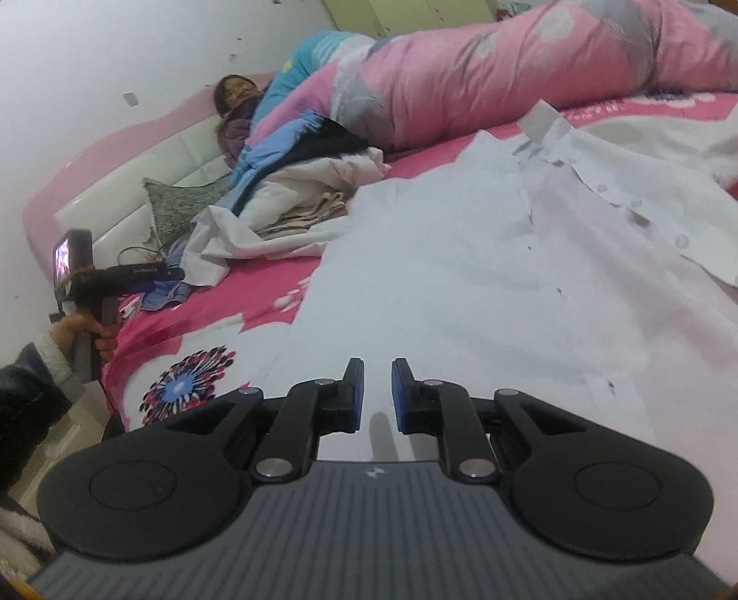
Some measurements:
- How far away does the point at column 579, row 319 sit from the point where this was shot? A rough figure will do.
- Somewhere near 17 cm.
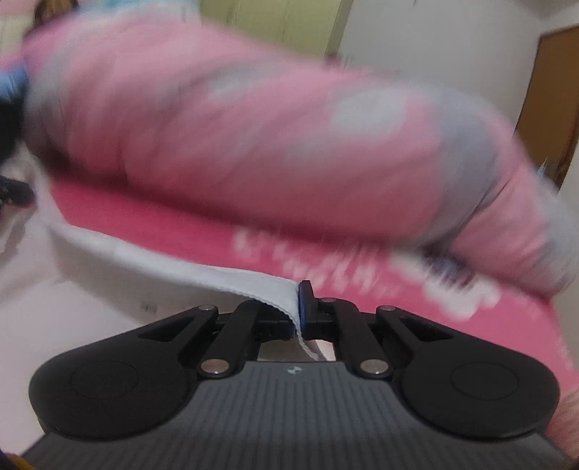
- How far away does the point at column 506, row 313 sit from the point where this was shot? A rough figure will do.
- Somewhere near 18 cm.
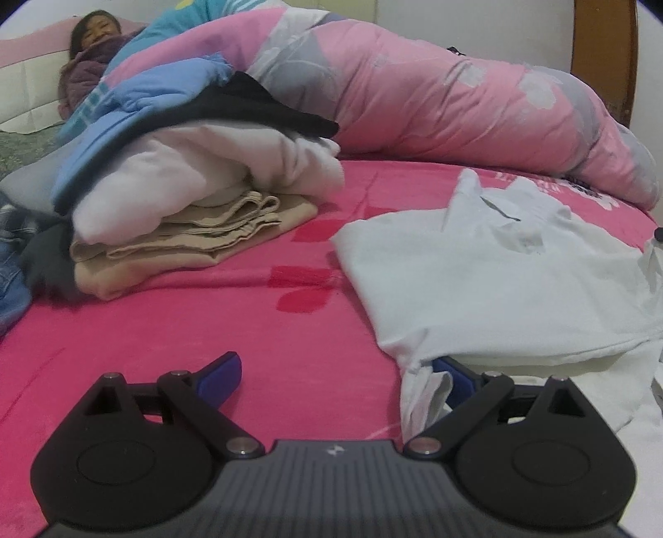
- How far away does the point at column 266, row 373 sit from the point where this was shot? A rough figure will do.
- Somewhere near 16 cm.
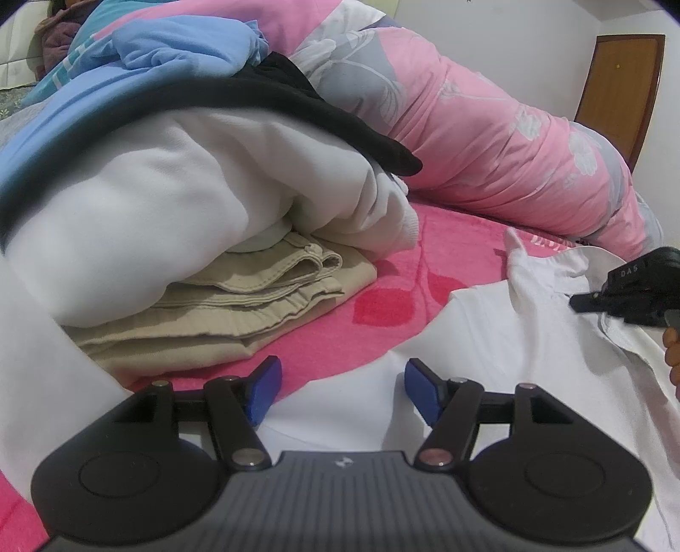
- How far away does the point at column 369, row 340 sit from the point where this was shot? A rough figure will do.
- Somewhere near 19 cm.
